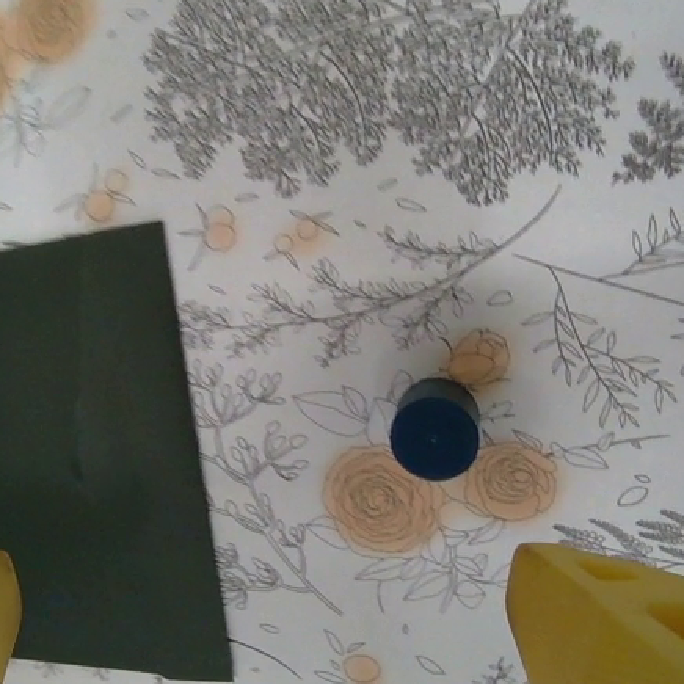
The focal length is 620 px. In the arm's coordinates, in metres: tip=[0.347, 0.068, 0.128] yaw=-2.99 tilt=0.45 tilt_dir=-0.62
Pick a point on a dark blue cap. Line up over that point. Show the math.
Dark blue cap: at (433, 429)
Where the gripper would land: (374, 407)
Gap right in the picture ~ 0.020 m
Gap up in the picture ~ 0.000 m
Picture right, in the arm's axes = (cos(yaw), sin(yaw)) = (cos(-2.99), sin(-2.99)) = (-0.989, -0.151)
Picture up, in the arm's axes = (-sin(yaw), cos(yaw)) = (0.151, -0.989)
Move = gap right * picture right + gap up * picture up = 0.020 * (-0.989, -0.151) + 0.000 * (0.151, -0.989) = (-0.020, -0.003) m
Target = tip + move = (0.347, 0.068) + (-0.020, -0.003) = (0.327, 0.065) m
Length of the move = sqrt((-0.020)**2 + (-0.003)**2) = 0.02022 m
Lined up before moving (within 0.02 m)? 0.02022 >= 0.02, so no
